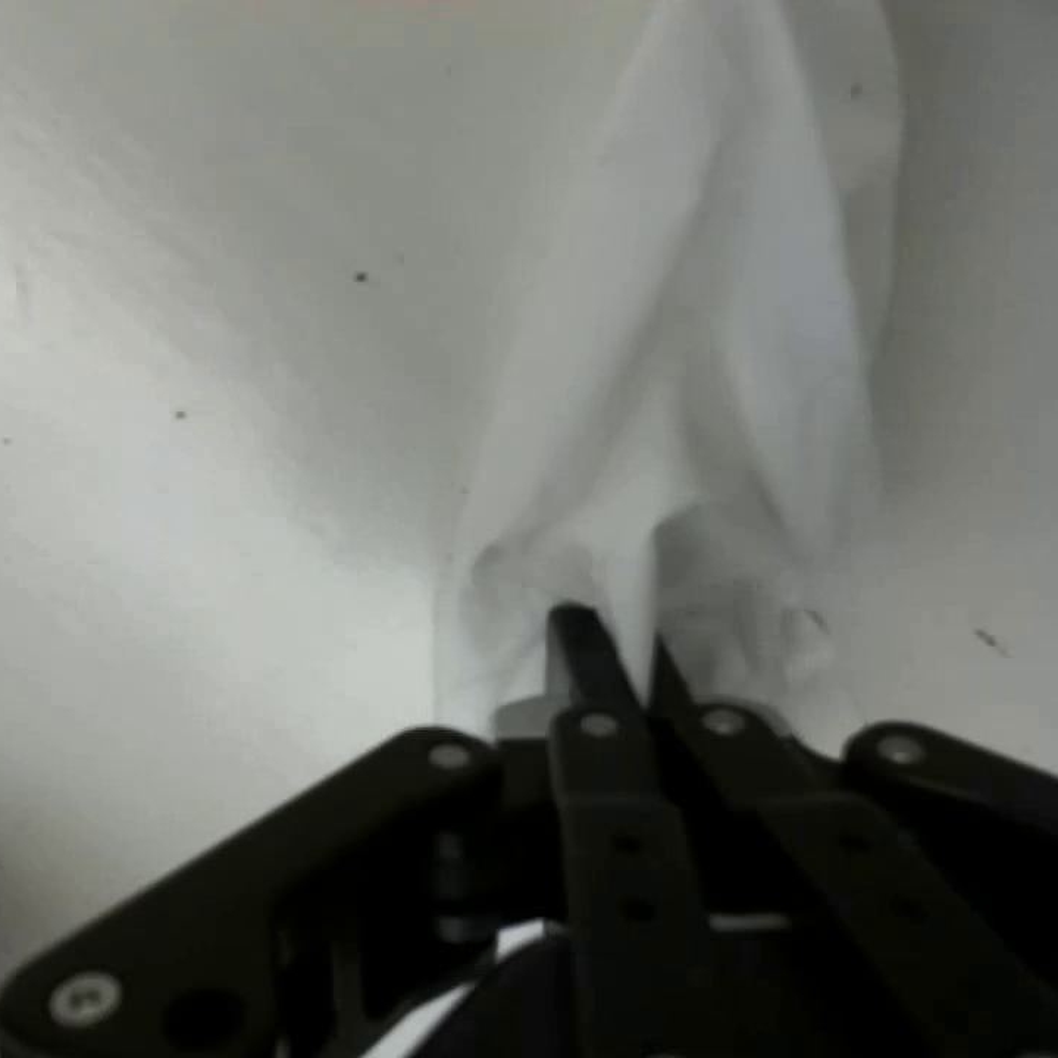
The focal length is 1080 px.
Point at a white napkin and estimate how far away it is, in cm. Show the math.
Pixel: (675, 490)
Edges: (508, 354), (866, 377)
Span in pixels = sqrt((866 - 508)^2 + (377 - 354)^2) = 359 px
Physical span ≈ 5.0 cm
Depth = focal length * physical span / span in pixels = 1080 * 5.0 / 359 = 15.0 cm
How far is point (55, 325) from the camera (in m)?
0.163
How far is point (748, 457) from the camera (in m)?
0.154
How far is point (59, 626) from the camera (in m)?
0.183
